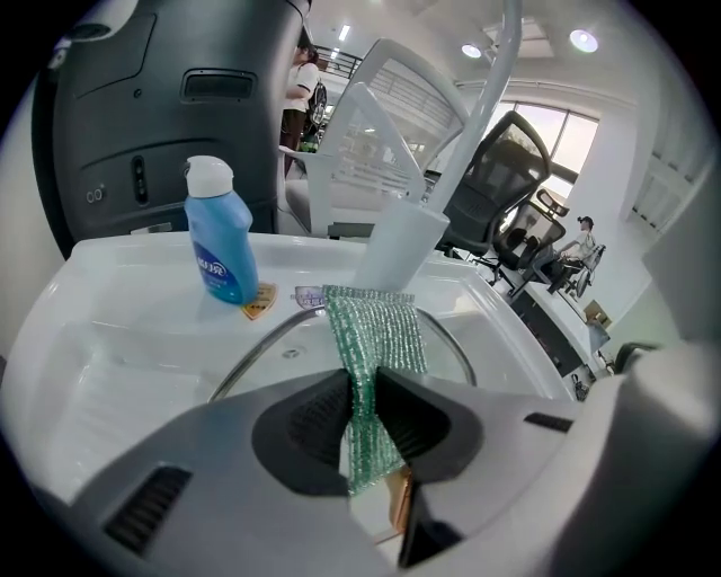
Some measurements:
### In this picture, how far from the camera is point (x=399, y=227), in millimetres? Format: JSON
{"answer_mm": 120}

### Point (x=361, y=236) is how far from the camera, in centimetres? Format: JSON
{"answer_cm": 54.9}

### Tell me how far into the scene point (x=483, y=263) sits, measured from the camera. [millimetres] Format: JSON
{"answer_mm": 1851}

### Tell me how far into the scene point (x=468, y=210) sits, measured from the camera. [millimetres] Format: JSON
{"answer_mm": 662}

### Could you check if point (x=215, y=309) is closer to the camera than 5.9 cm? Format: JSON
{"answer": false}

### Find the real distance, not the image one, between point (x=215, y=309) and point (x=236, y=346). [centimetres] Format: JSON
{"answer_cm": 4.1}

